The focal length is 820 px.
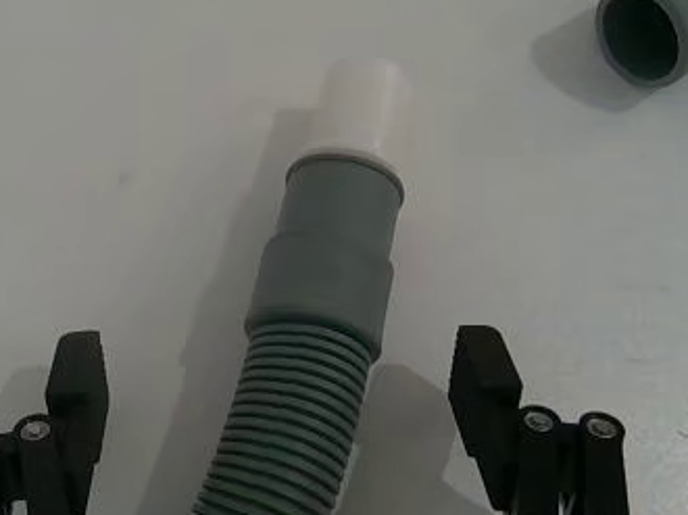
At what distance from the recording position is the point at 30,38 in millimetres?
223

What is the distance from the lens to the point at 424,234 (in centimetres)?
19.8

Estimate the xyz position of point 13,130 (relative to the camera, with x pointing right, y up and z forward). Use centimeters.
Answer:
(-8.8, 3.4, 21.1)

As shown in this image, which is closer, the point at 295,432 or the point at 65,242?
the point at 295,432

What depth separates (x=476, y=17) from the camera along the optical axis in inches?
9.24

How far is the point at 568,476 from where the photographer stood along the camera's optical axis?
0.139 meters

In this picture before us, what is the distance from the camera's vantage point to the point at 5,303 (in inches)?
7.57

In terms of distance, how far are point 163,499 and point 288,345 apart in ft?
0.187

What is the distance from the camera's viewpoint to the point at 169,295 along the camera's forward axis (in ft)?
0.655

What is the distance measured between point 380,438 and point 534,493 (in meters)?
0.052

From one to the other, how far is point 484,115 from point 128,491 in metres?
0.129

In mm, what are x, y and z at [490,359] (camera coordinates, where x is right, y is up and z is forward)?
(27, -19, 158)

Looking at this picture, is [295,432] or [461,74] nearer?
[295,432]

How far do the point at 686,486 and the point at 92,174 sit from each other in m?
0.157

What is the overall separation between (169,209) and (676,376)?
0.126m

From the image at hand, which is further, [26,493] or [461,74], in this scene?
[461,74]

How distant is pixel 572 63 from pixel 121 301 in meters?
0.137

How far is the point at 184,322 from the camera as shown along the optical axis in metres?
0.197

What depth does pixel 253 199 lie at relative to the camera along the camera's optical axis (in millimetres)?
214

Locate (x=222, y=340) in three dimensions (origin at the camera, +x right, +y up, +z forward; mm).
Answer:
(-30, -20, 197)

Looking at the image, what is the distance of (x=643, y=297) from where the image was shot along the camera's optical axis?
7.90 inches
